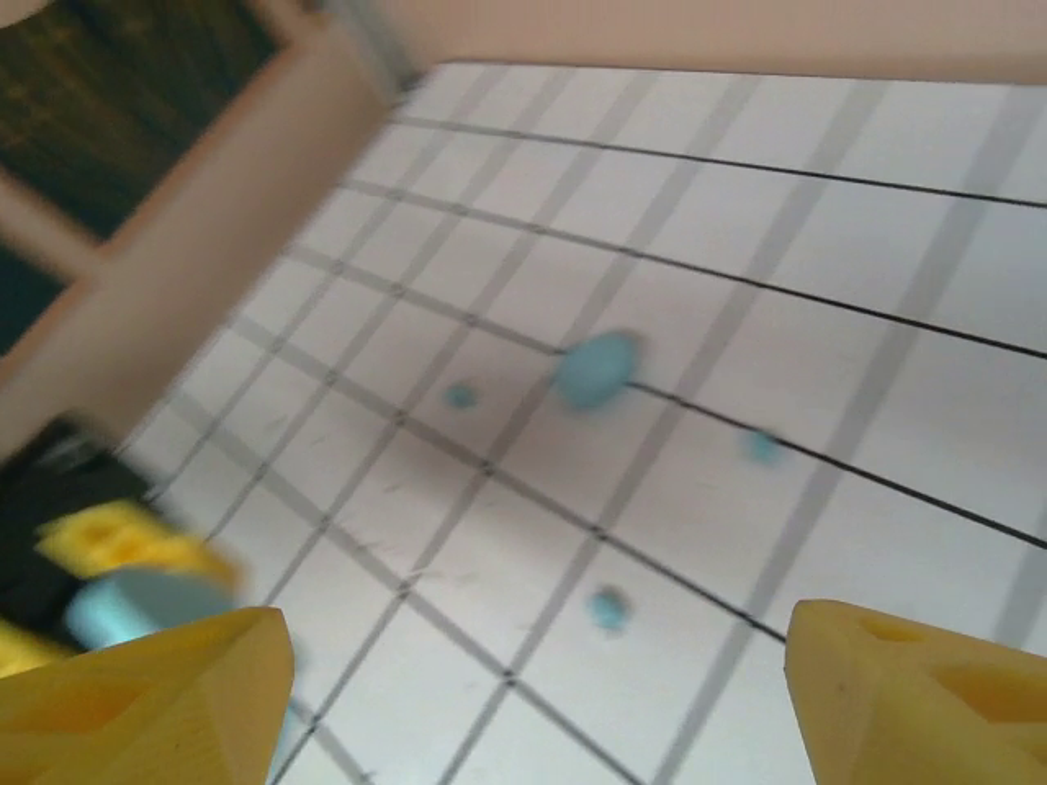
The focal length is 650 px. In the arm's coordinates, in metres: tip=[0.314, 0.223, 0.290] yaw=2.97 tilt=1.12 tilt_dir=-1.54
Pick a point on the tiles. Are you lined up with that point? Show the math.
Tiles: pixel (851, 246)
Going straight down, the gripper lands at: (768, 782)
Error right in the picture ≈ 0.120 m
Error up in the picture ≈ 0.298 m
Picture right, in the arm's axes = (cos(yaw), sin(yaw)) = (cos(2.97), sin(2.97)) = (-0.985, 0.171)
Picture up, in the arm's axes = (-sin(yaw), cos(yaw)) = (-0.171, -0.985)
Move = error right × picture right + error up × picture up = 0.120 × (-0.985, 0.171) + 0.298 × (-0.171, -0.985) = (-0.169, -0.273) m
New position = tip + move = (0.314, 0.223) + (-0.169, -0.273) = (0.145, -0.050) m
Distance to move = √((-0.169)² + (-0.273)²) = 0.321 m
Lined up (within 0.02 m)? 0.321 ≥ 0.02, so no
